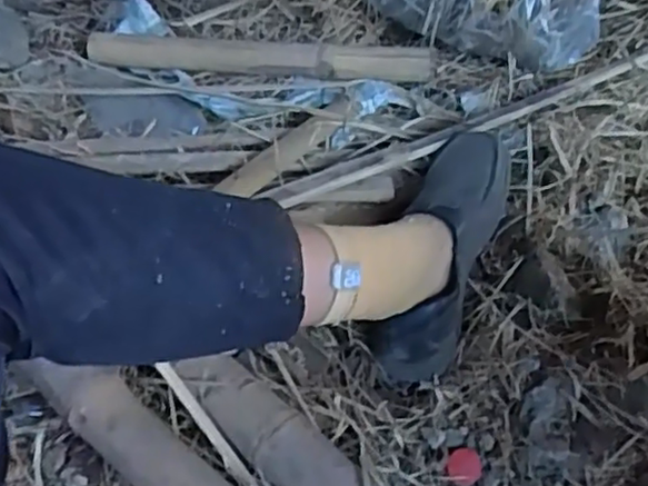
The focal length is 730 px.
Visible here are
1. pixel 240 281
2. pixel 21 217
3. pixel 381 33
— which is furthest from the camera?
pixel 381 33

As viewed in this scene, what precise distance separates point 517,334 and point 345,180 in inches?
9.07

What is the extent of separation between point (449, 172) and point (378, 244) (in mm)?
151

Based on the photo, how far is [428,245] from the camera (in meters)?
0.644

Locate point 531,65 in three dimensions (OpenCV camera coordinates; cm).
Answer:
(25.8, -22.1, 87.0)

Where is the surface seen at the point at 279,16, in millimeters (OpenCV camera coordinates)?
(-62, -318, 1009)

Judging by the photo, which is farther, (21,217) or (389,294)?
(389,294)

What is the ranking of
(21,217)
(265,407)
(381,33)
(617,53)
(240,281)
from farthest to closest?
1. (381,33)
2. (617,53)
3. (265,407)
4. (240,281)
5. (21,217)

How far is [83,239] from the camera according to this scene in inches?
18.43

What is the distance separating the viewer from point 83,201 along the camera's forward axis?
0.475 meters

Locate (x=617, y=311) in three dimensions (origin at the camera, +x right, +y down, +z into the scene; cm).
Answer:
(28.8, 6.8, 69.6)

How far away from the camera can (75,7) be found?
3.510 ft

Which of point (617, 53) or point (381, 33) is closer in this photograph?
point (617, 53)

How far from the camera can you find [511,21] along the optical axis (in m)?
0.842

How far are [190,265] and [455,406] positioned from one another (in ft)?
0.948

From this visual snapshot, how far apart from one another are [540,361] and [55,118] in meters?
0.605

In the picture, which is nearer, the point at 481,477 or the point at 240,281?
the point at 240,281

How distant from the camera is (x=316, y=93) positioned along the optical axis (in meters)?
0.892

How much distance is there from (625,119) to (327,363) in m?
0.431

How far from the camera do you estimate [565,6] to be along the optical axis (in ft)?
2.697

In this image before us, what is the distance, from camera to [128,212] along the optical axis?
19.54 inches

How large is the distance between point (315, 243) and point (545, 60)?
437 mm

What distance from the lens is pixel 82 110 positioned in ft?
2.858
